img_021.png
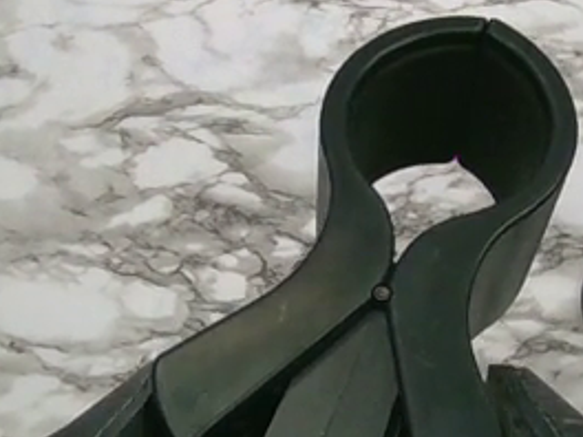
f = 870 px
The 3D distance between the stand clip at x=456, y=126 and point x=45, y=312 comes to 360 millimetres.
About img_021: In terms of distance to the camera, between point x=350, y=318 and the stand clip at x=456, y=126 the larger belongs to the stand clip at x=456, y=126.
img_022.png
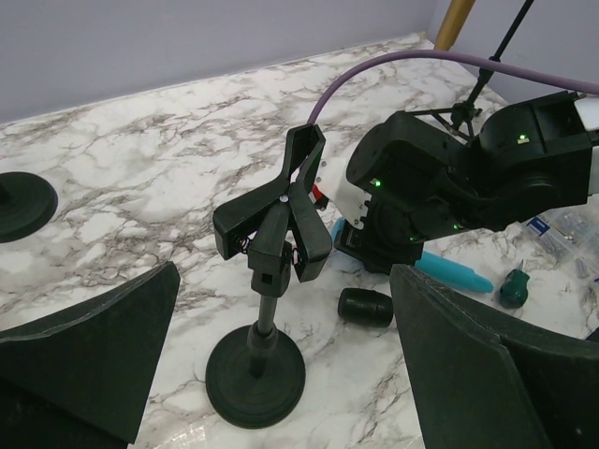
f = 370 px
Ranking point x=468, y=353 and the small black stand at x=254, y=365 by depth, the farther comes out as the small black stand at x=254, y=365.
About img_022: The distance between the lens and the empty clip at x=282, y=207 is 158 millimetres.
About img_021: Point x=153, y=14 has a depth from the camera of 648 millimetres.
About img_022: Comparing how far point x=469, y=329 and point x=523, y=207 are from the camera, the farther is point x=523, y=207.
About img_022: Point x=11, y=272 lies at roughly 434 millimetres from the camera.
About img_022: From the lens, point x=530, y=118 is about 261 millimetres away.
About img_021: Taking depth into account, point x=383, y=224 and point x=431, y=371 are 29 millimetres apart.
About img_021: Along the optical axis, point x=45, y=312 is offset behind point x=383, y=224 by 346 millimetres.
